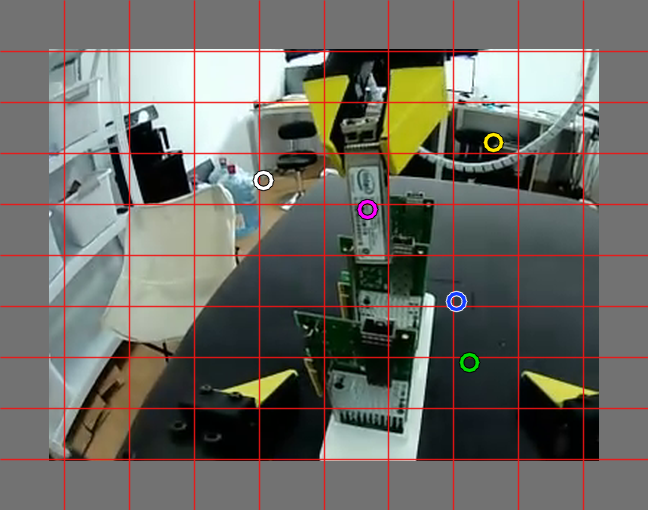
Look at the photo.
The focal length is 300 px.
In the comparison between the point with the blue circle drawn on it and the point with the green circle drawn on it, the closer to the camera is the point with the green circle drawn on it.
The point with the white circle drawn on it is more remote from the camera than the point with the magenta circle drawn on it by 2875 mm.
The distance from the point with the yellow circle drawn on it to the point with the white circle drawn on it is 2158 mm.
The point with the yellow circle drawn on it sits 1871 mm from the camera.
